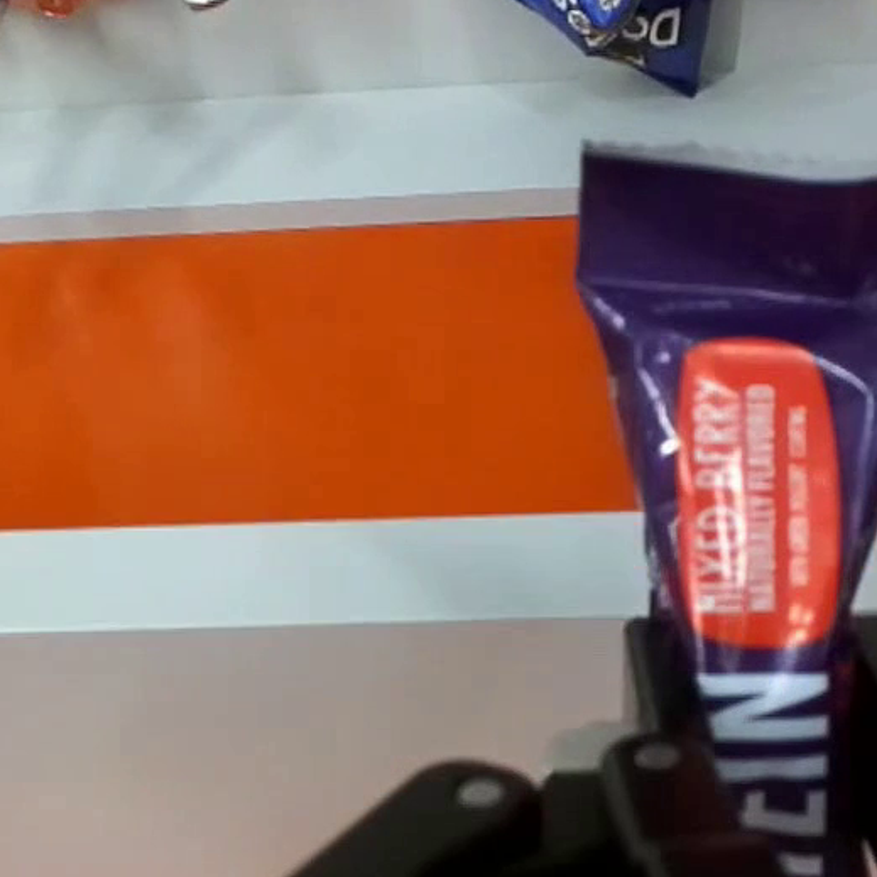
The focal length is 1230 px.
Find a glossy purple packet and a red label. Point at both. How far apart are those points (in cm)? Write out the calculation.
Glossy purple packet: pixel (769, 281), depth ≈ 14.9 cm
Red label: pixel (754, 421), depth ≈ 15.0 cm
Gap across the image ≈ 1.7 cm
Depth gap = 15.0 - 14.9 = 0.1 cm
Total distance = sqrt(gap across the image^2 + depth gap^2) = sqrt(1.7^2 + 0.1^2) = 1.7 cm
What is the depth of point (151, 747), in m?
0.276
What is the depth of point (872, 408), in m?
0.150
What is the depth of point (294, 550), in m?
0.249
